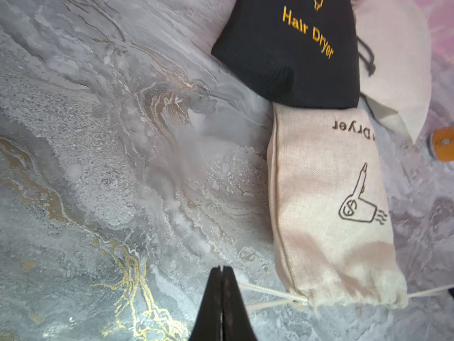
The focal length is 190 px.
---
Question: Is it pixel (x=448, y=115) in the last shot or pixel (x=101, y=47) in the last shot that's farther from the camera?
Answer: Pixel (x=448, y=115) in the last shot.

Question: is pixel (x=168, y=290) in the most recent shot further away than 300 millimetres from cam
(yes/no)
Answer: No.

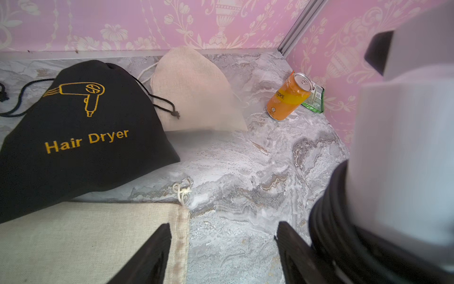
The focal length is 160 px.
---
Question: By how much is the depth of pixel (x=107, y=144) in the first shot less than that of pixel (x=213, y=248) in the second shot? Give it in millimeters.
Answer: 90 millimetres.

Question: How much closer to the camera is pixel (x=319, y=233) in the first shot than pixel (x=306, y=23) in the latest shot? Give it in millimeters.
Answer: 379 millimetres.

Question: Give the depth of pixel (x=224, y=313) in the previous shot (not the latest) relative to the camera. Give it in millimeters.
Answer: Approximately 67 millimetres.

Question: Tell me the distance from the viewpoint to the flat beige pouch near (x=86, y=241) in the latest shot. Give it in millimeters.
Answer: Approximately 220 millimetres.

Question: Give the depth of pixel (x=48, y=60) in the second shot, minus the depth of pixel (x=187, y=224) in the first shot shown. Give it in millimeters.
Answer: 105 millimetres.

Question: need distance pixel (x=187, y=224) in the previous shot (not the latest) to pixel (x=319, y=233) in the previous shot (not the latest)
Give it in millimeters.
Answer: Approximately 137 millimetres.

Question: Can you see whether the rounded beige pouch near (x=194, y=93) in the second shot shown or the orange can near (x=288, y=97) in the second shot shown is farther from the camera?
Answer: The orange can.

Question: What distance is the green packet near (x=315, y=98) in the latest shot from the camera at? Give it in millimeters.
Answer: Approximately 538 millimetres.

